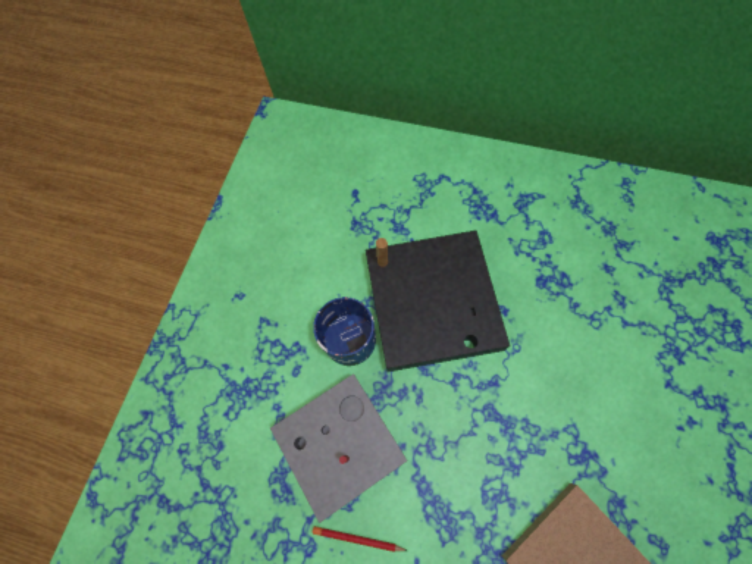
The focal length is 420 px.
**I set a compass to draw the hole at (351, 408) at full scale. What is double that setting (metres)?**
0.028 meters

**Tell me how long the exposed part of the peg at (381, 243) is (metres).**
0.055 meters

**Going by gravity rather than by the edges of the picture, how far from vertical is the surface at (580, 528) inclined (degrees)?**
90°

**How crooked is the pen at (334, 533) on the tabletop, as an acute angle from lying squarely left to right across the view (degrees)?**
10°

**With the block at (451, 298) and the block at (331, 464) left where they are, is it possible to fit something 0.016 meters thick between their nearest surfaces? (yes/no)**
Yes

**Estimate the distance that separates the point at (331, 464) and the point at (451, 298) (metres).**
0.233 meters

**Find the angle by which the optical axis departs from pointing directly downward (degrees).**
21°

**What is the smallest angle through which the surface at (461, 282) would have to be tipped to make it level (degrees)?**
0°

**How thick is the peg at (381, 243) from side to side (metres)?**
0.013 meters

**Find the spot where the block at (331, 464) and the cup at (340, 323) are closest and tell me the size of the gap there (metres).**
0.015 meters

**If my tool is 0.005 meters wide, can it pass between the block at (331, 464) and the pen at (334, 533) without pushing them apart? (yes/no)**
Yes

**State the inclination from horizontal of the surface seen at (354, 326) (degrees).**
0°

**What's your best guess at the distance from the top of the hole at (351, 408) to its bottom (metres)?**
0.008 meters

